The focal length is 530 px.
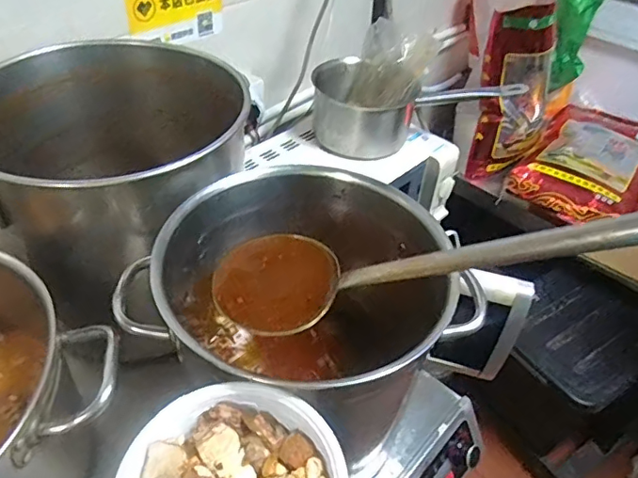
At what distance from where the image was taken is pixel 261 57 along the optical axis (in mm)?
1186

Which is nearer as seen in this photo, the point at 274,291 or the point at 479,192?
the point at 274,291

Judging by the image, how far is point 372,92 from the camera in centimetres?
108.7

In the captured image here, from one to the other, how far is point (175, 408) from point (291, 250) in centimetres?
18.0

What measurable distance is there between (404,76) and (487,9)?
0.62 meters

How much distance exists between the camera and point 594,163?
1695mm

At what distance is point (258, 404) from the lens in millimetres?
464

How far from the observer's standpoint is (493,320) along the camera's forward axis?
0.87 m

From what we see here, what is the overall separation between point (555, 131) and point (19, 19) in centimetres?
159.4

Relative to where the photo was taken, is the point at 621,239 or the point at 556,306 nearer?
the point at 621,239

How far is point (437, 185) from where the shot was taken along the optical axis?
44.06 inches

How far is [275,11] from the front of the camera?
113.6cm

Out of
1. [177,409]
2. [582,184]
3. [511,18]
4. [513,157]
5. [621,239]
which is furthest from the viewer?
[513,157]

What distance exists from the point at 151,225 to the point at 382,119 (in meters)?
0.51

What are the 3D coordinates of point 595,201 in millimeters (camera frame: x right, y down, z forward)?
(794, -107, 1532)

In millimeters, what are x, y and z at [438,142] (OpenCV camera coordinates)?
(244, -198, 1093)

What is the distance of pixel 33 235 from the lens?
2.125 feet

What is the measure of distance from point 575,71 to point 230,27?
3.945ft

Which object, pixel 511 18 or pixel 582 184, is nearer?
pixel 511 18

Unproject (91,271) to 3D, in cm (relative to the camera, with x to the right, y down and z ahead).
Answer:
(-29.4, 4.2, 68.9)

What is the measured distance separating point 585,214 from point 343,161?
0.90 m

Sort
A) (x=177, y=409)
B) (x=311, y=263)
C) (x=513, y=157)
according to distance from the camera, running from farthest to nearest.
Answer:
(x=513, y=157) > (x=311, y=263) > (x=177, y=409)

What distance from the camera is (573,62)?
167.9 centimetres
